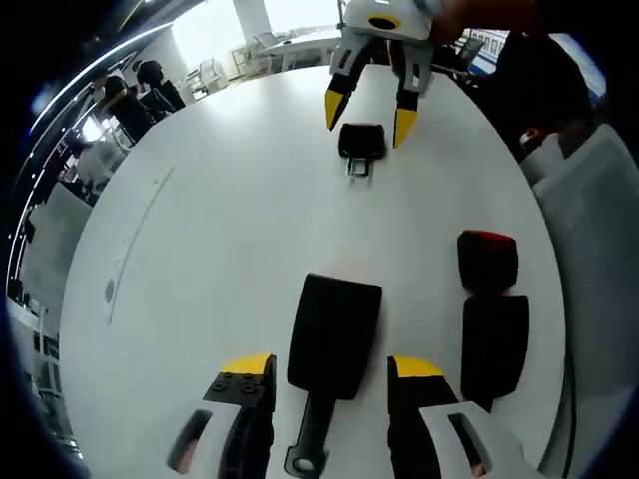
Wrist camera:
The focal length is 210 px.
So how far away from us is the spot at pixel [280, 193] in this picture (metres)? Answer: 0.205 m.
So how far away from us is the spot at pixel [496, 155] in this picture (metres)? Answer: 0.203 m.
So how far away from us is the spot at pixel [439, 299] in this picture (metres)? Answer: 0.144 m.
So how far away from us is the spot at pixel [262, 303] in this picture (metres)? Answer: 0.159 m.
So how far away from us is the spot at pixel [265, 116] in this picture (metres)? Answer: 0.288 m.
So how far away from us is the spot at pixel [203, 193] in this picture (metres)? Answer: 0.225 m.
